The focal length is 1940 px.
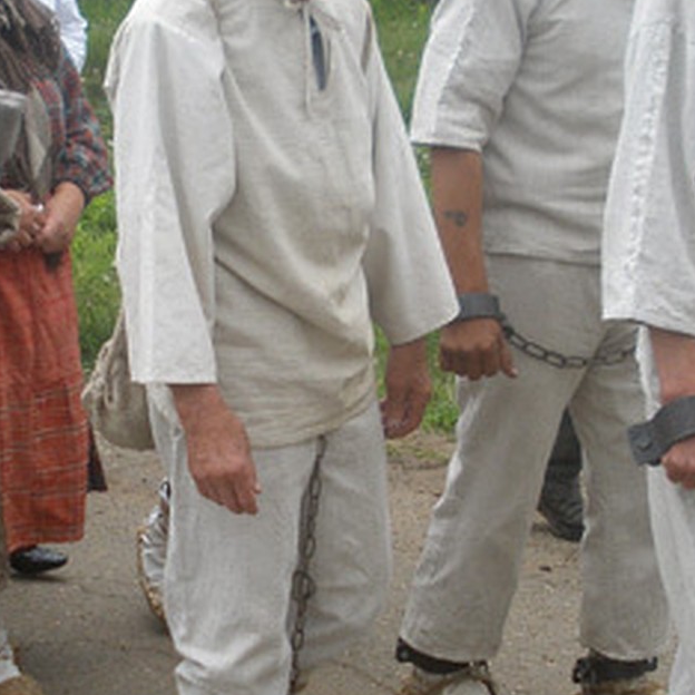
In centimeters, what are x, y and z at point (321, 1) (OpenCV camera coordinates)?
(-5, -61, 343)

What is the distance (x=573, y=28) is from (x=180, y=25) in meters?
0.98

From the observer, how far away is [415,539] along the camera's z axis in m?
5.64

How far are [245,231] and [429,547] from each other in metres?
1.09

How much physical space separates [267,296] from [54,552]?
215cm

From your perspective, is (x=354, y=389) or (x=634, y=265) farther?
(x=354, y=389)

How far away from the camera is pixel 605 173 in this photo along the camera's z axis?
392 centimetres

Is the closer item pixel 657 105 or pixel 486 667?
pixel 657 105

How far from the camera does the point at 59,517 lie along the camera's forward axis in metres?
4.46

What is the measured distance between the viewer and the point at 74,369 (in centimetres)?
446

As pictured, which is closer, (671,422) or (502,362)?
(671,422)

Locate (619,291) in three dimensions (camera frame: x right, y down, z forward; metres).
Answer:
(0.42, -0.09, 2.97)

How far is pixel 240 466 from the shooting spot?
317cm

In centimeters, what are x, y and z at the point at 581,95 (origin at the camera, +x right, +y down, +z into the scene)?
(47, -51, 390)

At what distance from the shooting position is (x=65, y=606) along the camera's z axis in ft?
16.5

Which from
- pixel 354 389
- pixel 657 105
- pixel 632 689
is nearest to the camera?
pixel 657 105

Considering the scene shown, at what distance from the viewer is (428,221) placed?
369 centimetres

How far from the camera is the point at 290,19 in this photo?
10.9ft

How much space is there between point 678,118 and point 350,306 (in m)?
0.78

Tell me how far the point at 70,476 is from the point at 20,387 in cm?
26

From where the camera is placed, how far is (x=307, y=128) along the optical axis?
11.0 ft

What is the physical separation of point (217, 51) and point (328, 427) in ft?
2.31

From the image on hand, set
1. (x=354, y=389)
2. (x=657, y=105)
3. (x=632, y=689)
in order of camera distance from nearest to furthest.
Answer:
(x=657, y=105) → (x=354, y=389) → (x=632, y=689)
